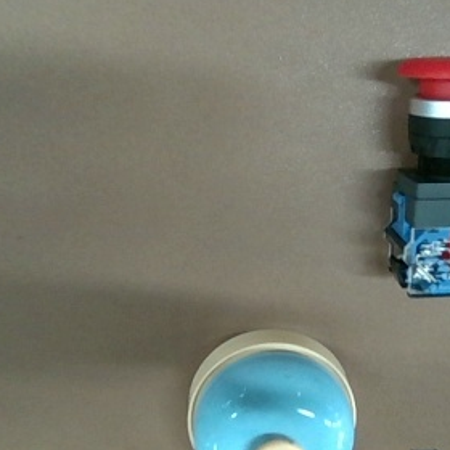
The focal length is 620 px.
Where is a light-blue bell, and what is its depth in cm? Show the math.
Pixel: (272, 410)
Endpoints: (188, 420), (354, 420)
Span in pixels = 354 - 188 = 166 px
Real span ≈ 5.9 cm
Depth = focal length · real span / span in pixels = 620 · 5.9 / 166 = 22.0 cm
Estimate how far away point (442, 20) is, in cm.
21.6
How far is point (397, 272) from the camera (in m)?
0.219
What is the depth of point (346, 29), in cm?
21.5
